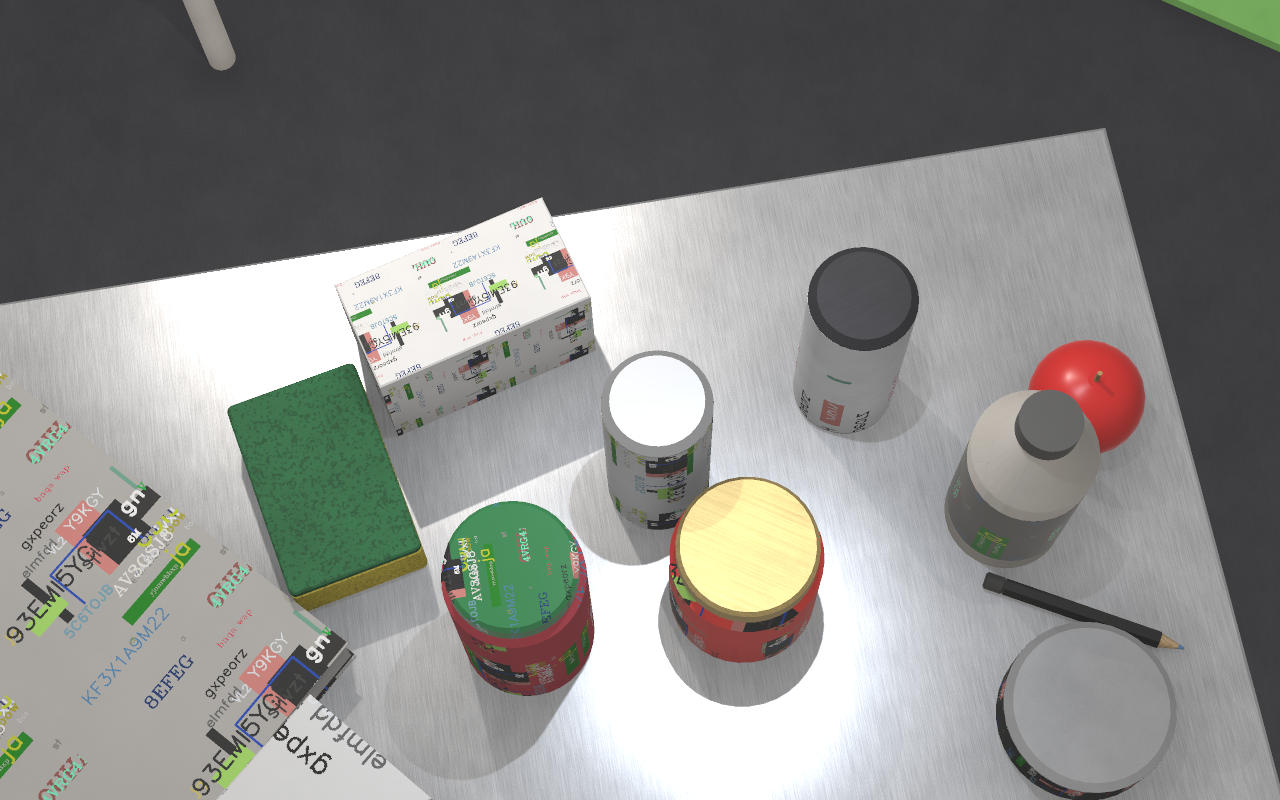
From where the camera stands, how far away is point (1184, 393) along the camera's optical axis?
6.756ft

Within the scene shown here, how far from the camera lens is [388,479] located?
3.571 feet

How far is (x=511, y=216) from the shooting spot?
3.581 ft

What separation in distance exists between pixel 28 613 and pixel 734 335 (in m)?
0.394

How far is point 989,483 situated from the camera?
1.013 m

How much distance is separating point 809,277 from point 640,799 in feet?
0.973

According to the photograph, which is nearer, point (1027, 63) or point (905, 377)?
point (905, 377)

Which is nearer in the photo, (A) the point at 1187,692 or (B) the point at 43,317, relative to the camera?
(A) the point at 1187,692

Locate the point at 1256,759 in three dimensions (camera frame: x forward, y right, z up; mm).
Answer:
(1075, 310, -181)

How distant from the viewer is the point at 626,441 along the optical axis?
0.995 metres

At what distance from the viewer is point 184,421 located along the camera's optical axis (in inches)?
44.91

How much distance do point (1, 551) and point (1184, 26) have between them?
1.483 m

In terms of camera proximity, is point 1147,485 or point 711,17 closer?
point 1147,485

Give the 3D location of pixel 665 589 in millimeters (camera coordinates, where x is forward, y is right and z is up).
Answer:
(1107, 13, -98)

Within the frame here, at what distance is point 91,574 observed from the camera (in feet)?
3.556

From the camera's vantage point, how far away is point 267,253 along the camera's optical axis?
211.9 centimetres

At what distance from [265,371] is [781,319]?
0.279 m
